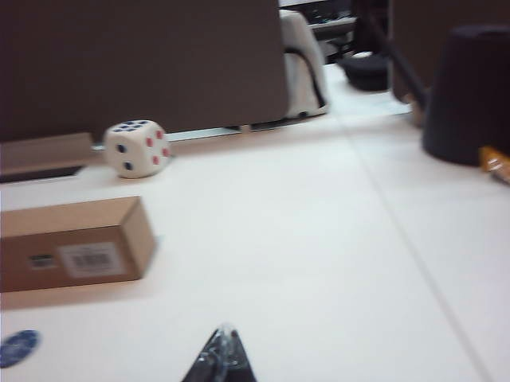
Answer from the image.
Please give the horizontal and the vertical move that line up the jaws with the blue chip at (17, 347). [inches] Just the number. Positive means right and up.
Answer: -8.1, -8.0
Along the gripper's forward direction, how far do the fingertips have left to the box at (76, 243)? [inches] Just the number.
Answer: 8.5
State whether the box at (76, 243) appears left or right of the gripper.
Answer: left
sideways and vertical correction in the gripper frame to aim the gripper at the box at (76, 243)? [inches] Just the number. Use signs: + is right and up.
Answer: -7.0, -6.0
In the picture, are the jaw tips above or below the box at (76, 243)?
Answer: below
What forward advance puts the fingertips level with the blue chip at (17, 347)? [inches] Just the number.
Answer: 5.2
